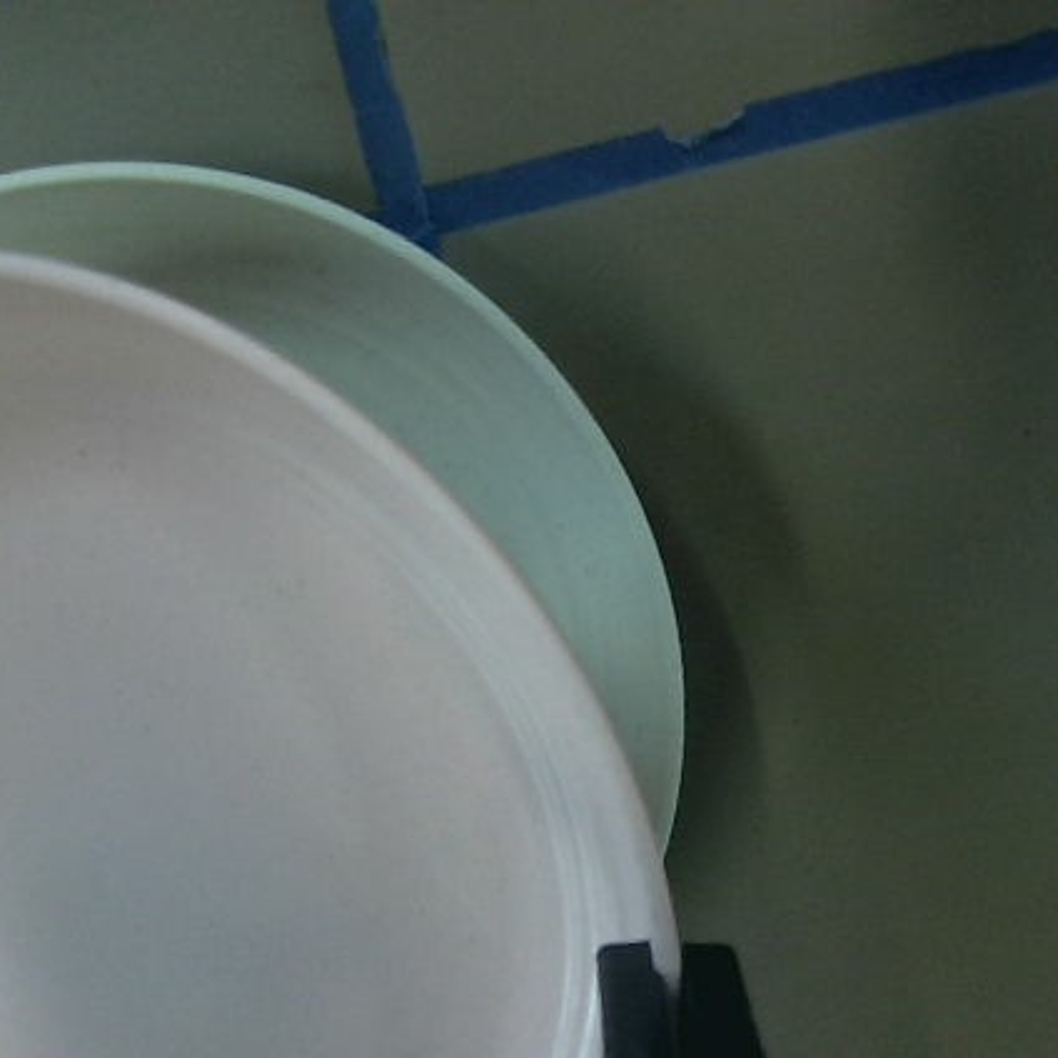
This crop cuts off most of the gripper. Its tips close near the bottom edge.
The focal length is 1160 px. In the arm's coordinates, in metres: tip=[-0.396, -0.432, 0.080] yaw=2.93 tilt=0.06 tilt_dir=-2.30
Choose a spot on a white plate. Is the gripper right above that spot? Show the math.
White plate: at (210, 837)
Going straight down, the gripper lands at: (625, 846)
Gap right in the picture ≈ -0.070 m
Gap up in the picture ≈ 0.020 m
Picture right, in the arm's axes = (cos(yaw), sin(yaw)) = (cos(2.93), sin(2.93)) = (-0.978, 0.210)
Picture up, in the arm's axes = (-sin(yaw), cos(yaw)) = (-0.210, -0.978)
Move = gap right × picture right + gap up × picture up = -0.070 × (-0.978, 0.210) + 0.020 × (-0.210, -0.978) = (0.064, -0.034) m
Goal = tip + move = (-0.396, -0.432) + (0.064, -0.034) = (-0.332, -0.466) m
Distance to move = √(0.064² + (-0.034)²) = 0.072 m
Lined up (within 0.02 m)? 0.072 ≥ 0.02, so no
